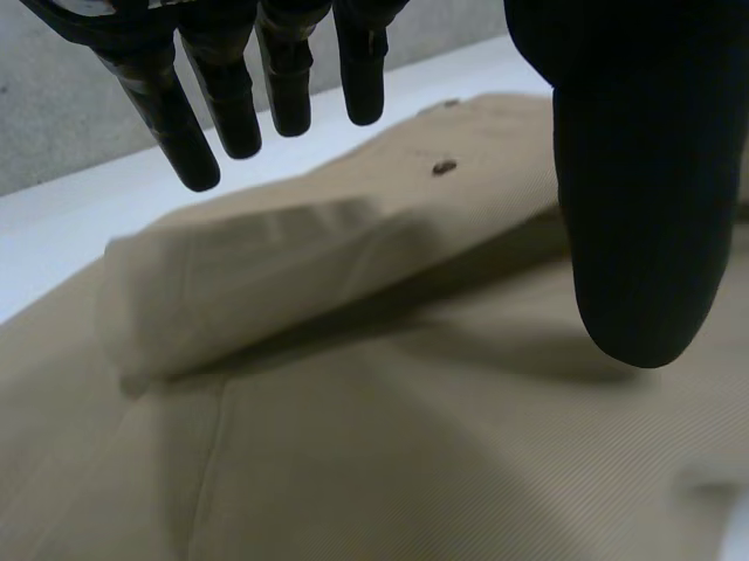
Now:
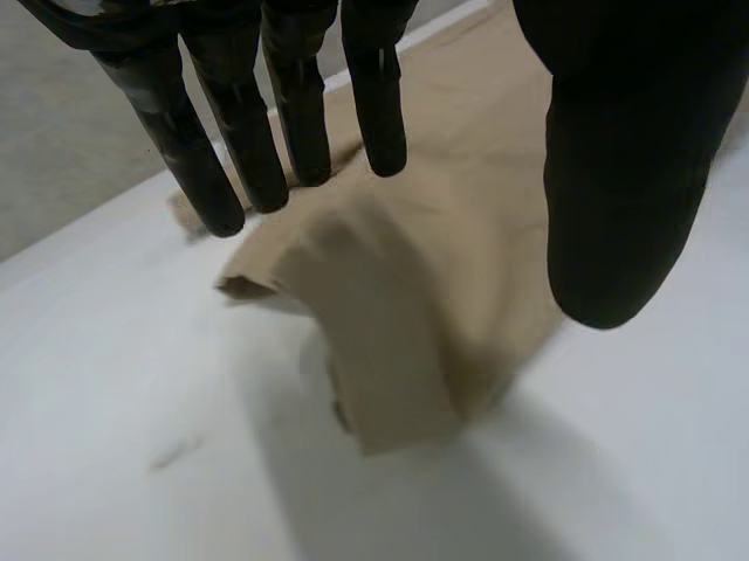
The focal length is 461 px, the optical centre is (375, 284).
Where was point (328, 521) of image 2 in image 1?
out of view
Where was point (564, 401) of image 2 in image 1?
out of view
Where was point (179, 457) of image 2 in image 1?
out of view
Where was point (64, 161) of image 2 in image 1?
out of view
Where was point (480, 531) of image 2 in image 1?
out of view
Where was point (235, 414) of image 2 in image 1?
out of view
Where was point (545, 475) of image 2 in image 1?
out of view
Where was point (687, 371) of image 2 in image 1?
out of view
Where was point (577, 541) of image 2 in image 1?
out of view
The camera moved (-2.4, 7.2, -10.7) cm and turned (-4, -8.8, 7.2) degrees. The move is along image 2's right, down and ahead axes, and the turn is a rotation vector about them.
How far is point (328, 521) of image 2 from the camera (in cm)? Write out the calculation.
Match in image 1: out of view, so can't triangulate
Depth ≈ 16.1 cm
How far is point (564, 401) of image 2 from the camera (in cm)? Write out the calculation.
Match in image 1: out of view, so can't triangulate
Depth ≈ 16.5 cm
